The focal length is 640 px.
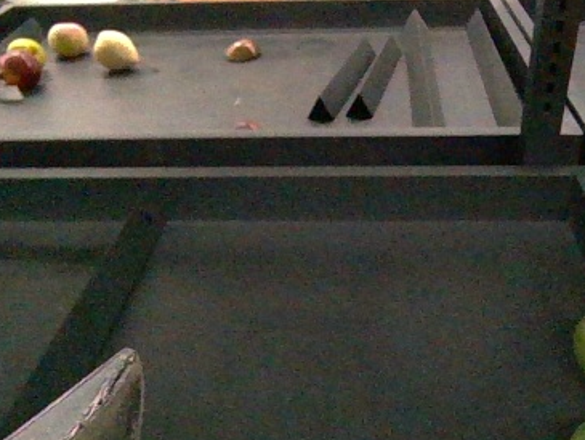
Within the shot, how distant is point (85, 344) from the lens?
676 millimetres

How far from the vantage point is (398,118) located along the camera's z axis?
1.118 metres

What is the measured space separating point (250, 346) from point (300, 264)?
148 millimetres

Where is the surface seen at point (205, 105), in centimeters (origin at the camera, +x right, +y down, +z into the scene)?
(-15.9, -21.4, 121.8)

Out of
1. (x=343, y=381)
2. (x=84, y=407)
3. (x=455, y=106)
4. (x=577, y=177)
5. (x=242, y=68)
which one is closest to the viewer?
(x=84, y=407)

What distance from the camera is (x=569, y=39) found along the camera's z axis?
2.386ft

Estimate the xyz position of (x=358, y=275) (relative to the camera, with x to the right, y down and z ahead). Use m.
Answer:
(0.080, 0.067, 0.765)

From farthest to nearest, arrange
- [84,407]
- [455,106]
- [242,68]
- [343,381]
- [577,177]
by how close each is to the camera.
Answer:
[242,68]
[455,106]
[577,177]
[343,381]
[84,407]

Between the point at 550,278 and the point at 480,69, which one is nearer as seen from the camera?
the point at 550,278

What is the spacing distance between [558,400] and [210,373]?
0.340 metres

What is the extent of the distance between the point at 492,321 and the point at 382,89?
25.77 inches

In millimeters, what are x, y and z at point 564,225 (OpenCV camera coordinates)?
(361, 7, 816)

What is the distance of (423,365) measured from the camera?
63.2 centimetres

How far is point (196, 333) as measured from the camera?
27.65 inches

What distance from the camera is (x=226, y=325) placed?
709mm

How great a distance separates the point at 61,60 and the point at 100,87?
0.227 metres

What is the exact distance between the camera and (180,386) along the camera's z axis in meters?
0.637

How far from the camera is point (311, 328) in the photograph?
0.694 meters

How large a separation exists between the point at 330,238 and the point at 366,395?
0.272m

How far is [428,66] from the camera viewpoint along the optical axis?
1.264m

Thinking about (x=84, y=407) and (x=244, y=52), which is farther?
(x=244, y=52)

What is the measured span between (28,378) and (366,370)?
0.335 metres

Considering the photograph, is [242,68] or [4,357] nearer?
[4,357]
